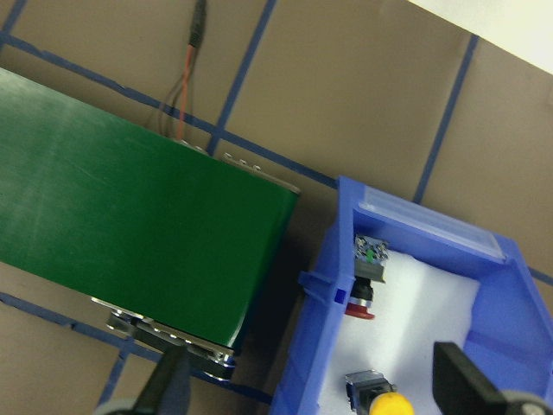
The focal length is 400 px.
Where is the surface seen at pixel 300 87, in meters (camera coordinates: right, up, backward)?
(0.024, 0.134, -0.448)

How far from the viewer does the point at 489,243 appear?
39.3cm

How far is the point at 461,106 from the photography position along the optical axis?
0.47 metres

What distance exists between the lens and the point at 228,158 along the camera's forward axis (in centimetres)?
42.6

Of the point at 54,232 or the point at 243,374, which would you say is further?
the point at 243,374

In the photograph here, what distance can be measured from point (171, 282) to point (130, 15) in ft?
0.94

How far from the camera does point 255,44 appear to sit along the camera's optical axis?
44.4 cm

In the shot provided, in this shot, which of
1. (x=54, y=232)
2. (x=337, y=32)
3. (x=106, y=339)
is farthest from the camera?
(x=337, y=32)

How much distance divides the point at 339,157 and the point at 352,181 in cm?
5.9

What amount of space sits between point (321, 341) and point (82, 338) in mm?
254

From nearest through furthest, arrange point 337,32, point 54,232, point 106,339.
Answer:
point 54,232 → point 106,339 → point 337,32

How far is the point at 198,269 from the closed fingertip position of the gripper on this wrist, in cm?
20.8

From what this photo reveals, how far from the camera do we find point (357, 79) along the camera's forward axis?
0.46 meters

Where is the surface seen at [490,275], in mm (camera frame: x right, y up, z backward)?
(213, -68, -404)

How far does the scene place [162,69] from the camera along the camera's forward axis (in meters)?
0.43

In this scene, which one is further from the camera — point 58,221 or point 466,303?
point 466,303

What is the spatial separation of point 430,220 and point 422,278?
6.3 centimetres

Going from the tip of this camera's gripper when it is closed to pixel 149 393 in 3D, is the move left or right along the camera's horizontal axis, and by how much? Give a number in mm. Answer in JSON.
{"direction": "left", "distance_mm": 48}

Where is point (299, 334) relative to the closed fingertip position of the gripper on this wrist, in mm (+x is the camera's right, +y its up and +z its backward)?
(9, -65, -231)

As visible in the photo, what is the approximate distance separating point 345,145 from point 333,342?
0.23 metres

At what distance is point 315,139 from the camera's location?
447mm

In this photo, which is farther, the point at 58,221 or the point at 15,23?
the point at 15,23

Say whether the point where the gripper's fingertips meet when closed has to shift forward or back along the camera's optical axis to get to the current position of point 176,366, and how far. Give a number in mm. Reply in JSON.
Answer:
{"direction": "back", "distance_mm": 29}

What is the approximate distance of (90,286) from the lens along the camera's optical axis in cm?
33.8

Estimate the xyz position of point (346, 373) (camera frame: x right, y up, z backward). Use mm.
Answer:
(66, -161, -391)

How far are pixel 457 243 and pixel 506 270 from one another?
2.20 inches

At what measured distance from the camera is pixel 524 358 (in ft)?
1.12
